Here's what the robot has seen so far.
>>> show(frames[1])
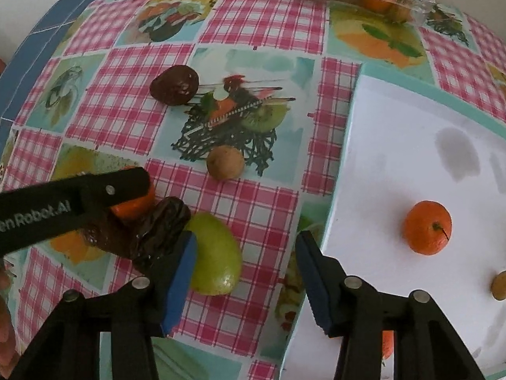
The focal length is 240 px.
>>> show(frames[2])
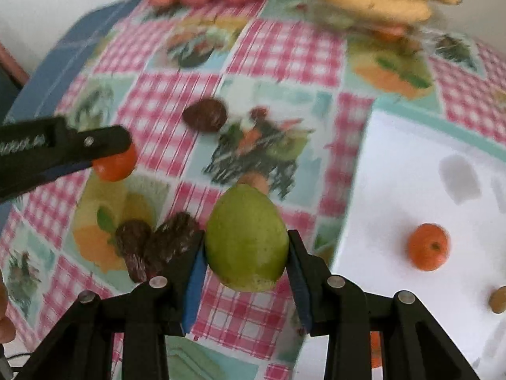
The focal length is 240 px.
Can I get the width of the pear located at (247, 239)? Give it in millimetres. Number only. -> 38
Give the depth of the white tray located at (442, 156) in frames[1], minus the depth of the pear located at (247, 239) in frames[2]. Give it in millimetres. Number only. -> 54
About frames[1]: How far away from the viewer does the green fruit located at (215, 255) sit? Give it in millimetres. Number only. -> 129
